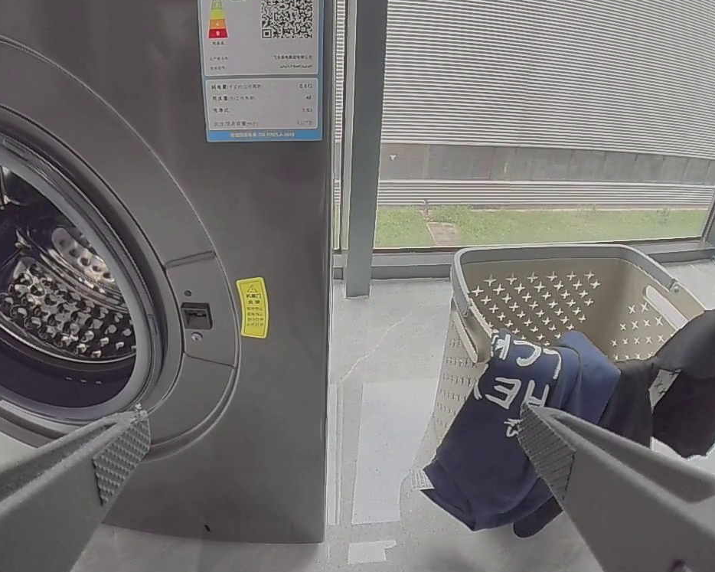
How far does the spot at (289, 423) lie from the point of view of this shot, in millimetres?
371mm
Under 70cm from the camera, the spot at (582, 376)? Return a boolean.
True
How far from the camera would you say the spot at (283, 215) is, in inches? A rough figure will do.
10in
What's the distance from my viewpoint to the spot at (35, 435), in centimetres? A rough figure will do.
39cm
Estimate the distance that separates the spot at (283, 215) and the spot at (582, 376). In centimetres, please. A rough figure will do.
37cm
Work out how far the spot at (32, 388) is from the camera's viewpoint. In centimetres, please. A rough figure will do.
37cm
